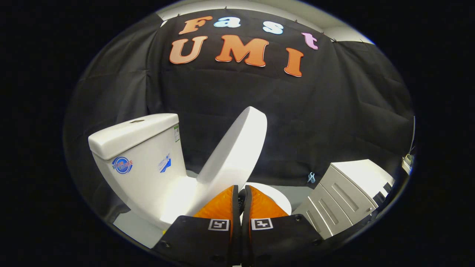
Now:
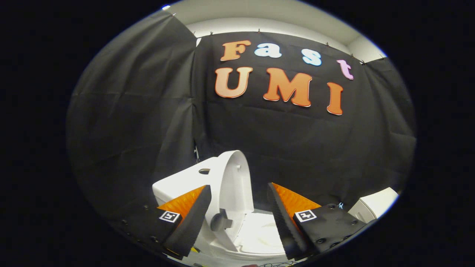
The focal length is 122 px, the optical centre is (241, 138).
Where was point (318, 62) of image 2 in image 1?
[279, 31]
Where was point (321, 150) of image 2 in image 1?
[278, 110]
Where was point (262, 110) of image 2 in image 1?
[214, 71]
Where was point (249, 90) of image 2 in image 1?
[202, 55]
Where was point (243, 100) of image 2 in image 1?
[196, 64]
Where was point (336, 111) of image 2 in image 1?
[294, 73]
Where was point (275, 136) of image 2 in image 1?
[227, 96]
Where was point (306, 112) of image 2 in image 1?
[261, 71]
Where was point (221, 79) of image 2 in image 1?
[176, 49]
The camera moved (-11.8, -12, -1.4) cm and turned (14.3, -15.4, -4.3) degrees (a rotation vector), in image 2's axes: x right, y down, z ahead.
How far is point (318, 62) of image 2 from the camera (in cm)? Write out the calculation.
Match in image 1: (279, 31)
Lens distortion: too large to triangulate
Estimated depth: about 78.8 cm
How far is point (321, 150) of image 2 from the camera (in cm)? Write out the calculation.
Match in image 1: (278, 110)
Lens distortion: too large to triangulate
Estimated depth: about 88.4 cm
